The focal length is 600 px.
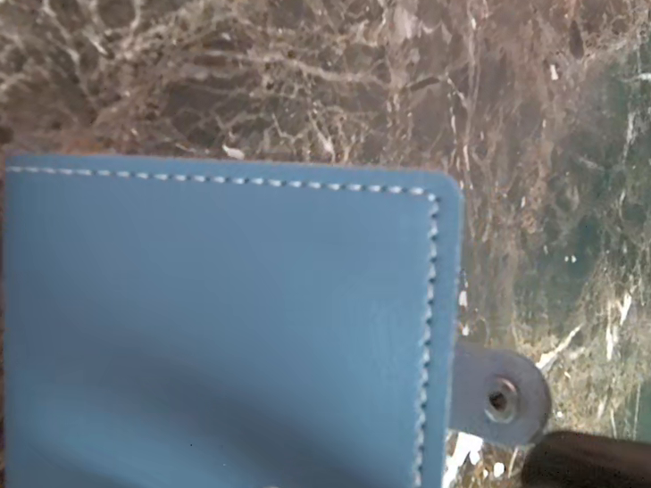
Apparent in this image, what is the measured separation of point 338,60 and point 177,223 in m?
0.088

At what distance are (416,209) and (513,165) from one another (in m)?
0.160

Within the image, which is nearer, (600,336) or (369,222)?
(369,222)

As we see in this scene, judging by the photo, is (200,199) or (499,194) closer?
(200,199)

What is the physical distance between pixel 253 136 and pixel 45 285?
62mm

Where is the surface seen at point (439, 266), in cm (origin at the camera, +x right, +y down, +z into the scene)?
(1.5, 0.3, 8.1)

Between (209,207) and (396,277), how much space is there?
28mm

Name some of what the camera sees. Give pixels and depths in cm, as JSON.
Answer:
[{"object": "card holder", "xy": [209, 330], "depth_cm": 8.7}]

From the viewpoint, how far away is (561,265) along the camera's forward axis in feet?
0.843

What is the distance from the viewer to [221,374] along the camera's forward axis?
0.286 feet

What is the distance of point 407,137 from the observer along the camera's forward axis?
0.181 meters

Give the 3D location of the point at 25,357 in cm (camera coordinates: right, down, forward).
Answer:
(-4.7, 1.6, 9.3)

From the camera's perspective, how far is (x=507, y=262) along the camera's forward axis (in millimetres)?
224

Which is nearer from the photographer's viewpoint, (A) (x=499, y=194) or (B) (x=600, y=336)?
(A) (x=499, y=194)

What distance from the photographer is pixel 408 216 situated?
8.1 cm

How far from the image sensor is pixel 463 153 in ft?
0.668

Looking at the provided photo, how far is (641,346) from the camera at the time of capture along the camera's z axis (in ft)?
1.080

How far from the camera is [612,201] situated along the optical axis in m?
0.299
